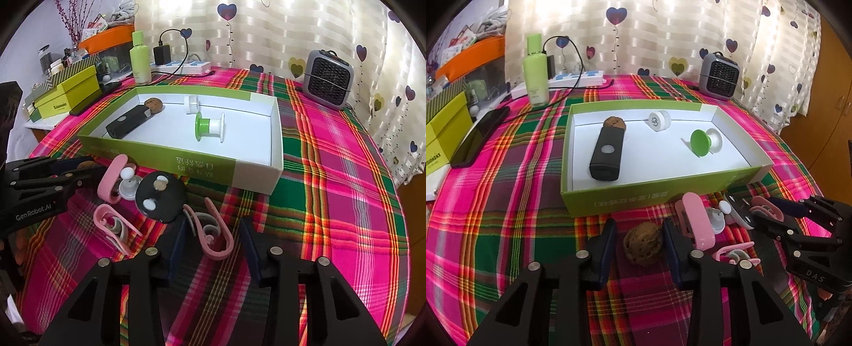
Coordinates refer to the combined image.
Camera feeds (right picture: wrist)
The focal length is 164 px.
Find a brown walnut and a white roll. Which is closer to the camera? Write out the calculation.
Brown walnut: pixel (643, 247), depth ≈ 9.8 cm
White roll: pixel (659, 121), depth ≈ 20.2 cm
Compare the depths: 9.8 < 20.2
Closer: brown walnut
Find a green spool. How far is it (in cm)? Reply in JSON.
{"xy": [704, 142], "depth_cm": 17.7}
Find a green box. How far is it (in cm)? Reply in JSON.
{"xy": [612, 200], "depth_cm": 11.8}
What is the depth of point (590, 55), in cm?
38.1
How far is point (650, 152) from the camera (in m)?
0.188
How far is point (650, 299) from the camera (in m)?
0.092
